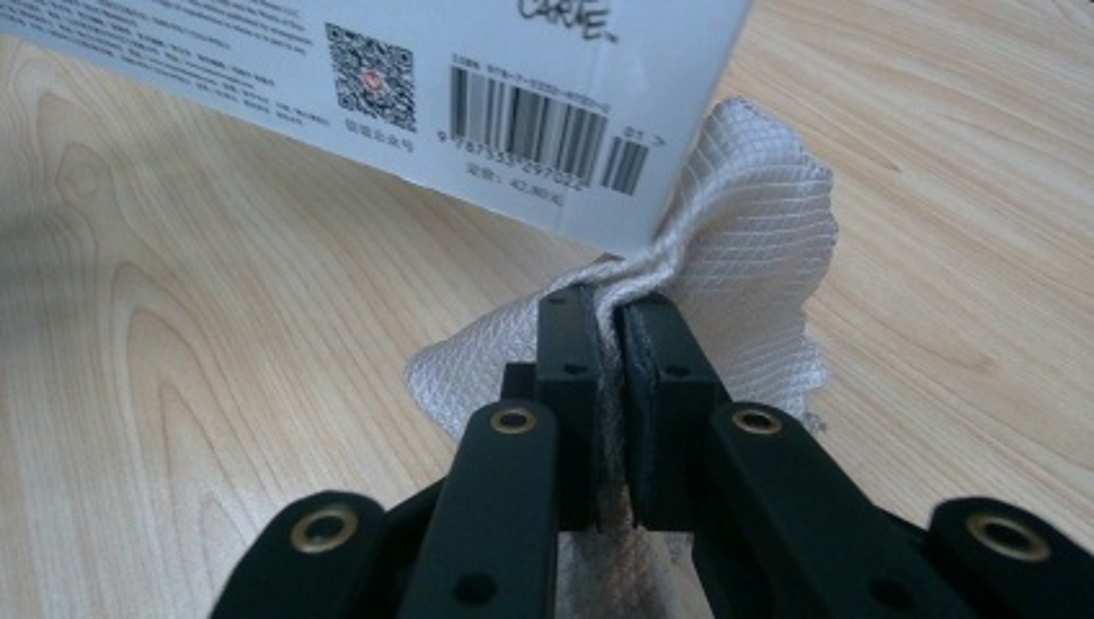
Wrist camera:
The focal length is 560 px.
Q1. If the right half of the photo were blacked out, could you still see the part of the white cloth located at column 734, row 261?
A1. No.

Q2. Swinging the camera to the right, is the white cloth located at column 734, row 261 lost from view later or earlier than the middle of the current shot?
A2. Later.

